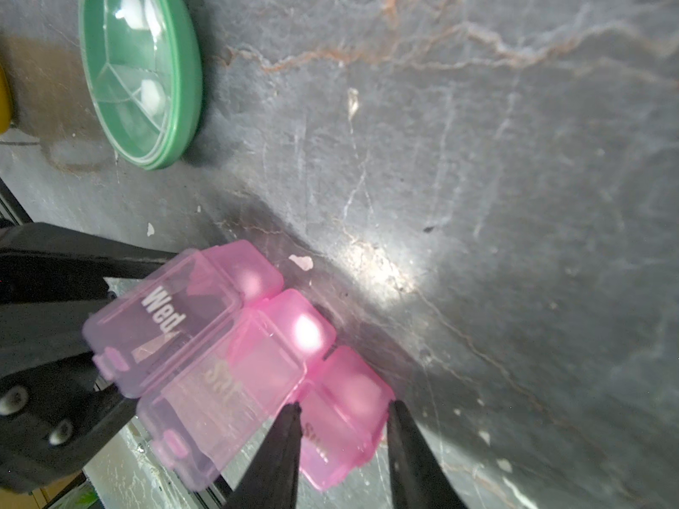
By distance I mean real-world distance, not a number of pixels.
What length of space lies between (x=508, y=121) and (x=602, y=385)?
0.061 meters

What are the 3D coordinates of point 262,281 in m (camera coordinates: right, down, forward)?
(-0.028, 0.009, 0.106)

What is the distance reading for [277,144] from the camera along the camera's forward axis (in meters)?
0.101

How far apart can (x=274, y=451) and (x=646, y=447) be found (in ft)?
0.285

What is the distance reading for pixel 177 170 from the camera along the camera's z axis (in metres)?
0.139

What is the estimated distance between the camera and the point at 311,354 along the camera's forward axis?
0.096 meters

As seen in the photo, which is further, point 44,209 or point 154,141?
point 44,209

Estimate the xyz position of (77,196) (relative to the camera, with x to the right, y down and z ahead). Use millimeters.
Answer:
(-204, -42, 223)

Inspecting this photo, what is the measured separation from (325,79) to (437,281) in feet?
0.213

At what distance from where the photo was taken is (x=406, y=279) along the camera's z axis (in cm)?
8.7

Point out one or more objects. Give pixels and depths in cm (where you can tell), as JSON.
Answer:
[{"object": "round green box", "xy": [141, 83], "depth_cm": 12.1}, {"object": "pink three-cell strip", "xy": [251, 348]}]

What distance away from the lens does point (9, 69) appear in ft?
0.765

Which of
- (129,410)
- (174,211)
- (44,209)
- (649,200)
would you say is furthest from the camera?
(44,209)

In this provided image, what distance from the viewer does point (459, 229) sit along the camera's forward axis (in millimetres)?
75

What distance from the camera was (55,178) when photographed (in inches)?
9.46

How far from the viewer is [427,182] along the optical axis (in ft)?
0.250

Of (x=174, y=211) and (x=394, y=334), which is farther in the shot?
(x=174, y=211)
